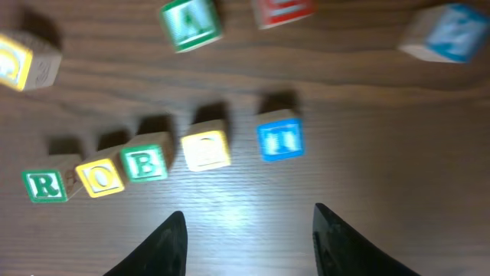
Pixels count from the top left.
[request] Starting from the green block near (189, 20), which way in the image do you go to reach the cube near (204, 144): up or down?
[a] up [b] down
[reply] [b] down
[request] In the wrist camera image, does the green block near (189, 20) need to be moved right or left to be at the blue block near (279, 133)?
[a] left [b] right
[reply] [b] right
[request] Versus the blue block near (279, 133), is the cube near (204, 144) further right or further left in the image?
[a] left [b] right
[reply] [a] left
